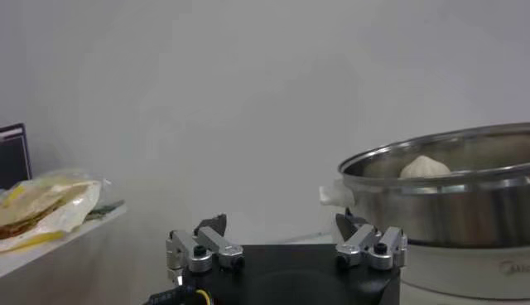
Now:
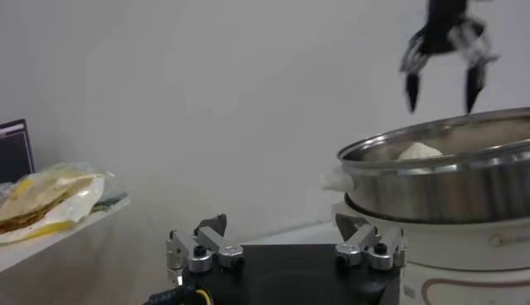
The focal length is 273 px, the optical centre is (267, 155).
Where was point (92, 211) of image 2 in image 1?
[86, 220]
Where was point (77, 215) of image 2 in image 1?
[70, 224]
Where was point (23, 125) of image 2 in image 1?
[22, 130]
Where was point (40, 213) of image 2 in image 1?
[32, 221]
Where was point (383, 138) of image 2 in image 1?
[386, 150]
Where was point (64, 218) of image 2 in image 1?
[56, 227]
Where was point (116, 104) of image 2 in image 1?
[115, 109]
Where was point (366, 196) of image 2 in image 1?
[367, 213]
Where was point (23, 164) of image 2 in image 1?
[20, 170]
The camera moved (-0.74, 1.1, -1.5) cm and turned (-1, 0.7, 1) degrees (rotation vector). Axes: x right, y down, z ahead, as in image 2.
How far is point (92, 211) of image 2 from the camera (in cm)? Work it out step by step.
In image 1: (86, 220)
Lens distortion: small
With the camera's turn undone = (86, 220) rotated by (1, -0.7, -1) degrees = (83, 219)
Shift in x = 83 − 92 = -9 px, too small to triangulate
Depth by eye ≈ 54.0 cm
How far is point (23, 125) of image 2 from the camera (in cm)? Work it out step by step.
In image 1: (22, 130)
Lens distortion: small
With the camera's turn undone = (22, 130) rotated by (1, -0.7, -1) degrees = (15, 129)
Shift in x = 15 − 23 = -8 px, too small to triangulate
Depth by eye ≈ 68.3 cm
